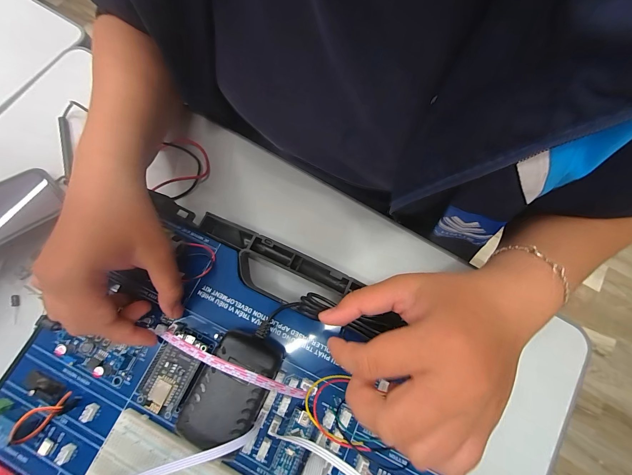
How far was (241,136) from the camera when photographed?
0.326 metres

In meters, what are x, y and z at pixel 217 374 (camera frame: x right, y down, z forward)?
(-0.070, 0.097, 0.198)

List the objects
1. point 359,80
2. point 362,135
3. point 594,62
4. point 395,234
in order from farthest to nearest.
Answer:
point 395,234, point 362,135, point 359,80, point 594,62

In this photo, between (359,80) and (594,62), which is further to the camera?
(359,80)

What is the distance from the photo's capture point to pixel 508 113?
13.5cm

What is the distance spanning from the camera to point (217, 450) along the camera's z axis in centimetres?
18.1

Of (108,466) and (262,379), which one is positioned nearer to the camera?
(262,379)

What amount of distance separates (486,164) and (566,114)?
0.038m

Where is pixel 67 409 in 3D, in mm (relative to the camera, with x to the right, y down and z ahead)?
(-196, 136, 220)

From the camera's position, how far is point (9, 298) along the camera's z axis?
277 millimetres

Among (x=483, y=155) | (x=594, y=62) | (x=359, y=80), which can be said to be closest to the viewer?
(x=594, y=62)

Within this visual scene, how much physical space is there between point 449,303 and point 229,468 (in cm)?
20.1

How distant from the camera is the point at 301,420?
0.206 metres

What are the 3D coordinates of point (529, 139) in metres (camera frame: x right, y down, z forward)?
(0.106, -0.049, 0.138)

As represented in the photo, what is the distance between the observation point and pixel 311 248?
29.5cm

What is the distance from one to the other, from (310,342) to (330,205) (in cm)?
14.3

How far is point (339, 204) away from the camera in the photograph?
303 millimetres

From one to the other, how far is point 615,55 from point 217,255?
268 millimetres

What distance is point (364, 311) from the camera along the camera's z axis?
18.6cm

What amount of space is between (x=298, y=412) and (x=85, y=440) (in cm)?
16.9

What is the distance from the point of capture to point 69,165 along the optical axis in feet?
1.027

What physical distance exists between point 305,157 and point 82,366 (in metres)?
0.256

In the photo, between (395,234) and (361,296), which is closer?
(361,296)
